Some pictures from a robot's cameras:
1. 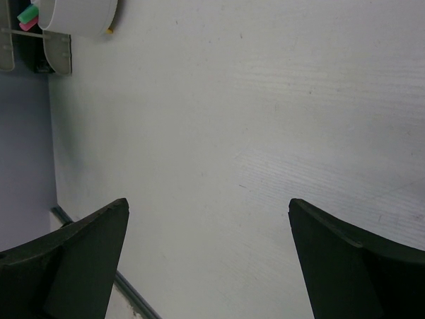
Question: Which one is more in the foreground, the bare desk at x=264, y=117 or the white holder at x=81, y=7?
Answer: bare desk

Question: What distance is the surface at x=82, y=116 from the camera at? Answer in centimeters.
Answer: 59.6

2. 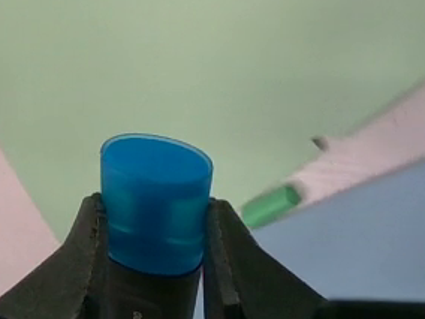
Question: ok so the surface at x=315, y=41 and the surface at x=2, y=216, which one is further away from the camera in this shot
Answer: surface at x=2, y=216

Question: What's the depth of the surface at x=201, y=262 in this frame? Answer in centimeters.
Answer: 10.0

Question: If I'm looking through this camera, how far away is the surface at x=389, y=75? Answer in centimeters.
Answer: 26.2

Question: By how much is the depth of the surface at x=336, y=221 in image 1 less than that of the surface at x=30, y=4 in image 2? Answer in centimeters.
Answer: 25.7

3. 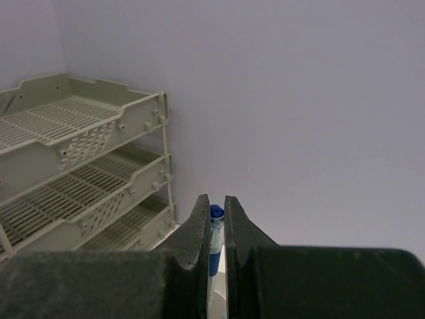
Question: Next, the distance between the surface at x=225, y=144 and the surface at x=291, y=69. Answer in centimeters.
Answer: 14.1

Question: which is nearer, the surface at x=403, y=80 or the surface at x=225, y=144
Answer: surface at x=403, y=80

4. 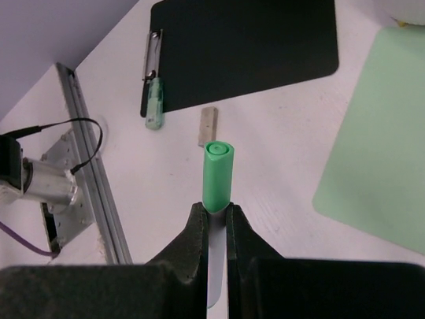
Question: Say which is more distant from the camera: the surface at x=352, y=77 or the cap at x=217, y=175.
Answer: surface at x=352, y=77

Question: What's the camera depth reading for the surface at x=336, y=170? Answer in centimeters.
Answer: 32.2

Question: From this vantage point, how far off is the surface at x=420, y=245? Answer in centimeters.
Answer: 26.7

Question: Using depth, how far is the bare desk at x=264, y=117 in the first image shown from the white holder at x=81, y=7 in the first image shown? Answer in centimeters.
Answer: 30.7

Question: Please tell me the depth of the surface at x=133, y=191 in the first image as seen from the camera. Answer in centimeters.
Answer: 46.3

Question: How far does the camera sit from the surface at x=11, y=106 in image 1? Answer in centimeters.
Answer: 72.3

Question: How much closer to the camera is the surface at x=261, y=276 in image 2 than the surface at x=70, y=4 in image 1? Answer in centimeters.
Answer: 27.2

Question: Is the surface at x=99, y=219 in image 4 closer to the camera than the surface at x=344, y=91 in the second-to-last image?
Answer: No.

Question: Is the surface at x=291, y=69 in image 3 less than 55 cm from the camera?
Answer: Yes.

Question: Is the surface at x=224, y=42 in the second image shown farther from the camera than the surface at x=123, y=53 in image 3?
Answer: No.

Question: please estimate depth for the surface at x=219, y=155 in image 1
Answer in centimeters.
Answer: 30.6

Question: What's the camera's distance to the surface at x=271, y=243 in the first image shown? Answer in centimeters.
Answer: 26.8

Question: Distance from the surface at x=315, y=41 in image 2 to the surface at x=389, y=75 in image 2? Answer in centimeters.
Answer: 3.7

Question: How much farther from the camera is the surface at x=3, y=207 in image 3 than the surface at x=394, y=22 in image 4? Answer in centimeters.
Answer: 9.4

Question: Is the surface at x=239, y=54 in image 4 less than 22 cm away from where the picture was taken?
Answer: No.

